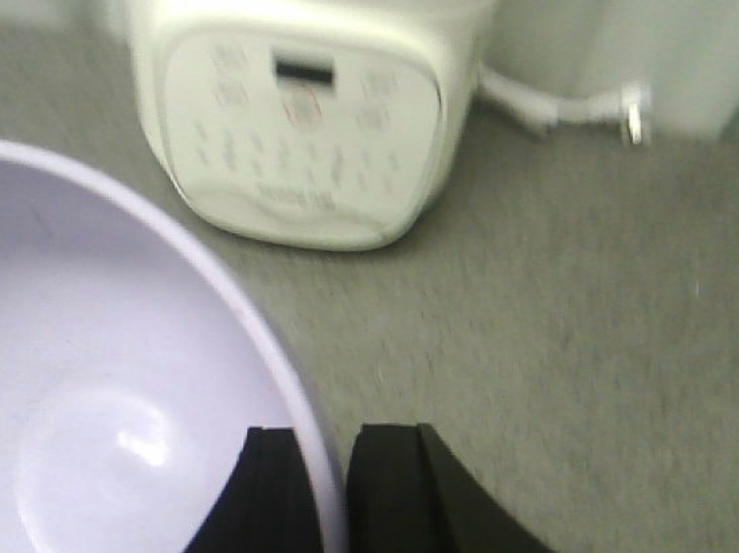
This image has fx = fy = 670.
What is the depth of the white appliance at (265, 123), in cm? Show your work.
Actual size ≈ 18.1 cm
Endpoints: (143, 123), (462, 123)
Size in pixels = 462 − 143 = 319 px
Distance from the camera = focal length × actual size ÷ size in pixels = 670 × 18.1 ÷ 319 = 38.0 cm
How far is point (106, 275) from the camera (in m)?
0.14
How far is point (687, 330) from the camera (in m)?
0.47
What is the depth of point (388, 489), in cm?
9.8
